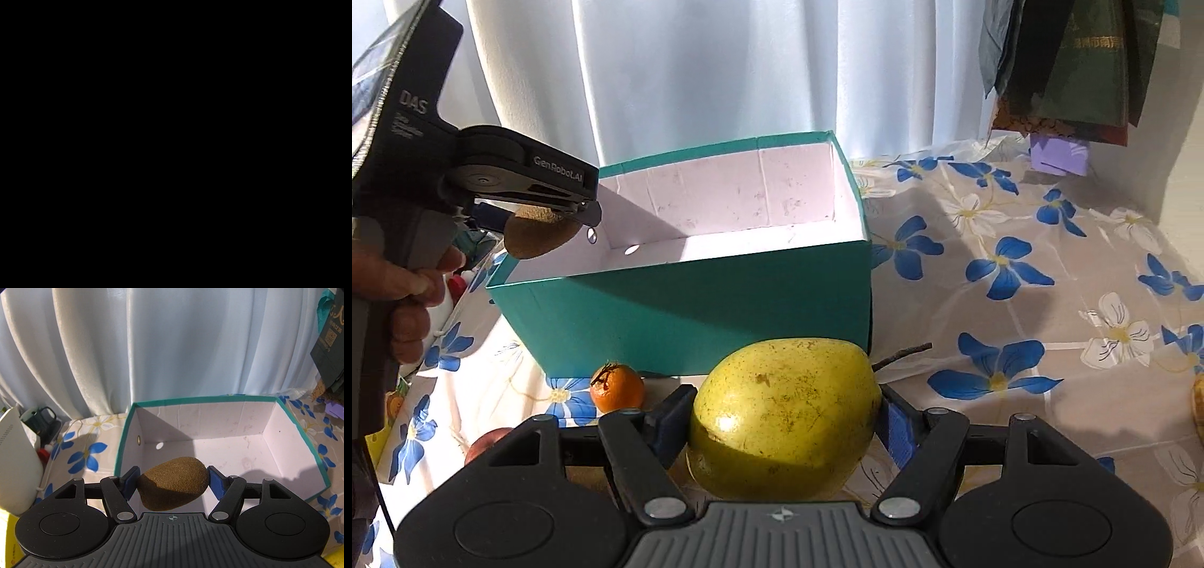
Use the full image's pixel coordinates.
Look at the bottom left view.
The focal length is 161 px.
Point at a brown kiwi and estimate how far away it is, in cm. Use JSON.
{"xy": [174, 483], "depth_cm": 11.5}
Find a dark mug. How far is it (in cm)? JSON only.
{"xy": [41, 421], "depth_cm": 35.3}
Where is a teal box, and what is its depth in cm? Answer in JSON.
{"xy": [236, 399], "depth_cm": 27.2}
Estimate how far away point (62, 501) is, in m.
0.06
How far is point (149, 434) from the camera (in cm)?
32.6
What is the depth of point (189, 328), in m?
0.30
